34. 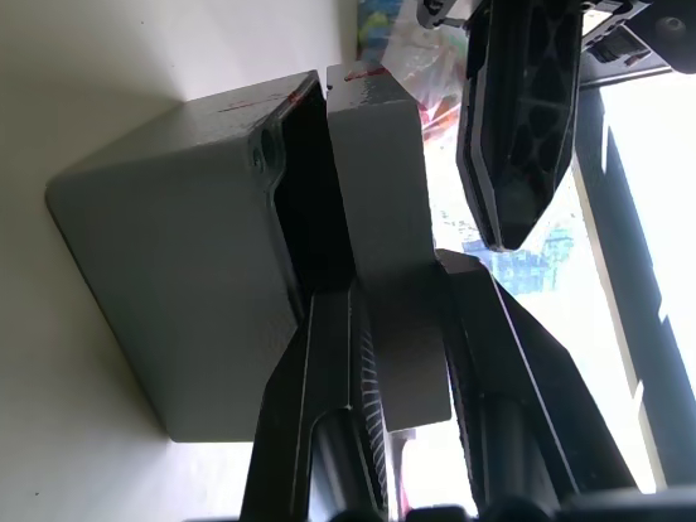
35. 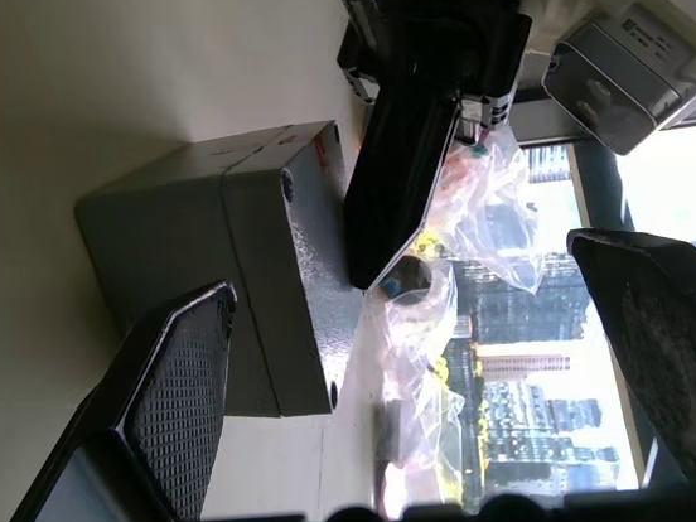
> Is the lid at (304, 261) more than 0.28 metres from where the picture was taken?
No.
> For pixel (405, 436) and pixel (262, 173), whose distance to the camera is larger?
Pixel (405, 436).
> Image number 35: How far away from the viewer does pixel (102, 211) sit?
0.12 metres.
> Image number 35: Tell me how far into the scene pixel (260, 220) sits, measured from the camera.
0.12 metres.
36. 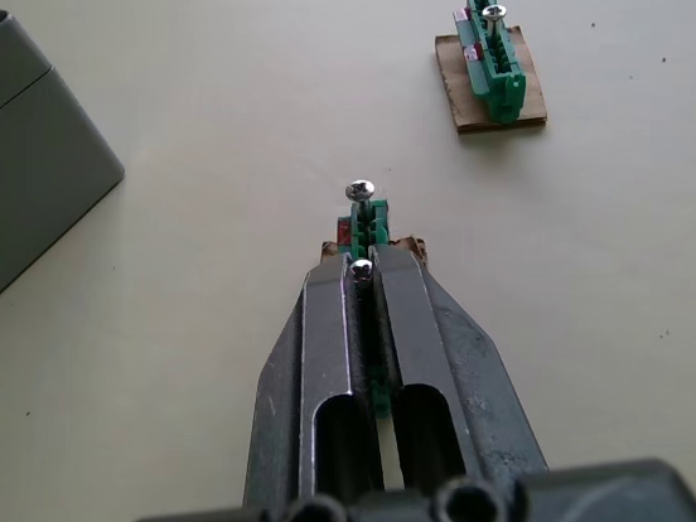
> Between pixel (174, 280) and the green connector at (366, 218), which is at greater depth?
Pixel (174, 280).
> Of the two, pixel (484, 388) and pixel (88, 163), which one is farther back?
Pixel (88, 163).
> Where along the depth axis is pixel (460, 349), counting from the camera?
0.07 metres.
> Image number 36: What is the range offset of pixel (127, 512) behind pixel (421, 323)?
0.03 metres.
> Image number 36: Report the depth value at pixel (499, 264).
0.13 metres.
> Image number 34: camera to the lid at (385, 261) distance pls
0.09 metres.
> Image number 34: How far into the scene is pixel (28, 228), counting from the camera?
0.09 metres.
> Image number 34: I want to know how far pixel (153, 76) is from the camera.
0.13 metres.
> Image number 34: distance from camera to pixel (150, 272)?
0.09 metres.
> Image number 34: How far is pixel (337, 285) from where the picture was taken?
0.09 metres.
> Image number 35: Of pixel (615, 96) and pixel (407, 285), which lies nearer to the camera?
Pixel (615, 96).
